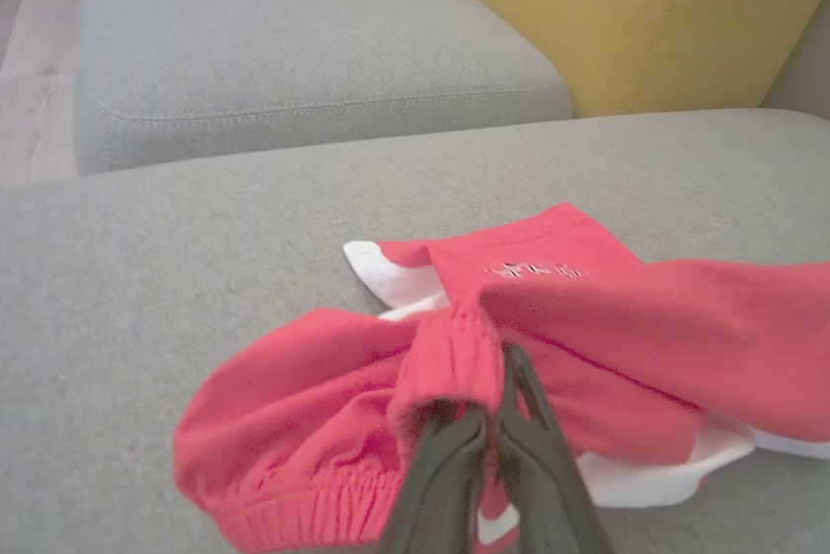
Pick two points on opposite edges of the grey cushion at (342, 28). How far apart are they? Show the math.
True size ≈ 50.9 cm
Opposite edges: (81, 59), (490, 12)
Size in the image = √((490 - 81)² + (59 - 12)²) = 412 px
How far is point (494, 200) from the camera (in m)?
0.33
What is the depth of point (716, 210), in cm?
36.0
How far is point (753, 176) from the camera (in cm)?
41.8
